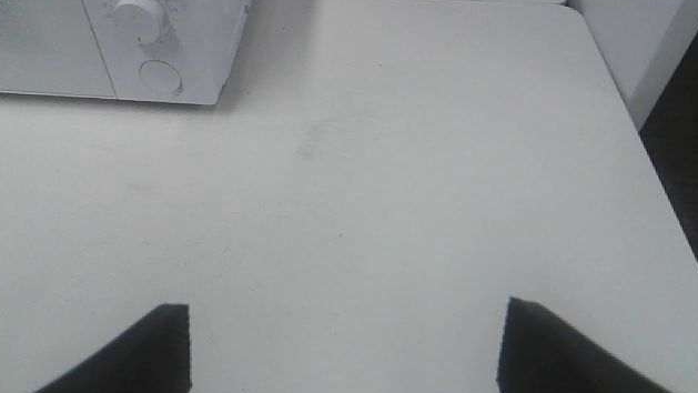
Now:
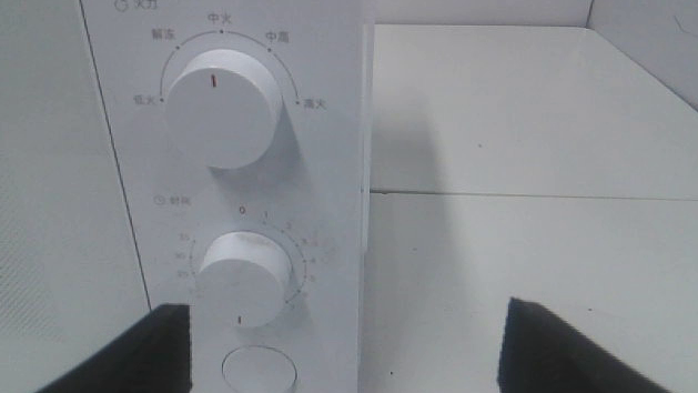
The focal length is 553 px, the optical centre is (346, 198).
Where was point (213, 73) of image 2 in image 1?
out of view
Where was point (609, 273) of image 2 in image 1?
[407, 45]
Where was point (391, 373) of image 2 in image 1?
[248, 93]
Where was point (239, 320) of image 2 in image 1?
[139, 39]
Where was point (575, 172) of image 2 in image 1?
out of view
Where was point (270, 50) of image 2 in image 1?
out of view
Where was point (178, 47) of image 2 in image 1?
out of view
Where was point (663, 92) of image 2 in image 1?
out of view
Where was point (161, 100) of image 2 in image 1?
out of view
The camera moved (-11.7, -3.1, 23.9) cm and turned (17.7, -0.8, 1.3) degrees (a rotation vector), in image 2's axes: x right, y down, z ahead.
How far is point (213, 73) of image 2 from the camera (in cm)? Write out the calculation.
In image 1: out of view, so can't triangulate
Estimated depth ≈ 17.7 cm
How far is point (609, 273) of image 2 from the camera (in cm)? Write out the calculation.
In image 1: (407, 45)
Lens distortion: small
With the camera's turn undone = (407, 45) rotated by (-17.7, 0.8, -1.3) degrees = (411, 218)
Shift in x = 411 - 609 = -198 px
Pixels from centre = 411 - 346 = 65 px
Depth = (focal length * move right - pixels from centre * move ahead) / shift = (553 * (-11.7) - 65 * 23.9) / (-198) = (-6470.1 - 1553.5) / (-198) = -8023.6 / (-198) = 40.5 cm
